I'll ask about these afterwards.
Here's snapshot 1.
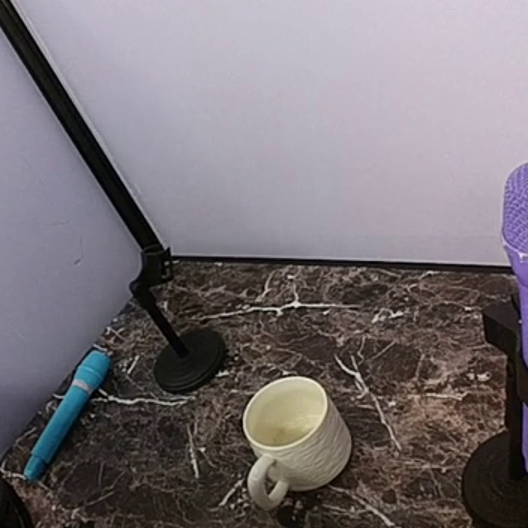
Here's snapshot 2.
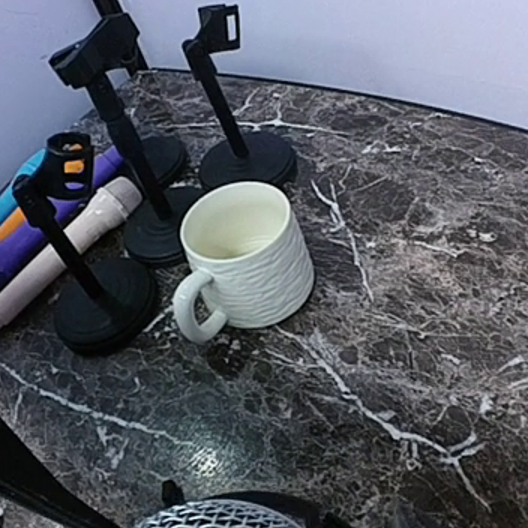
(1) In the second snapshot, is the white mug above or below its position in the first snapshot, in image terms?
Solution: Above
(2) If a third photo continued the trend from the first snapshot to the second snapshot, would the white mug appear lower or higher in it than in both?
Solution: Higher
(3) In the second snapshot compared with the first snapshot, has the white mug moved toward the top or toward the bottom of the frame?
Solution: Toward the top
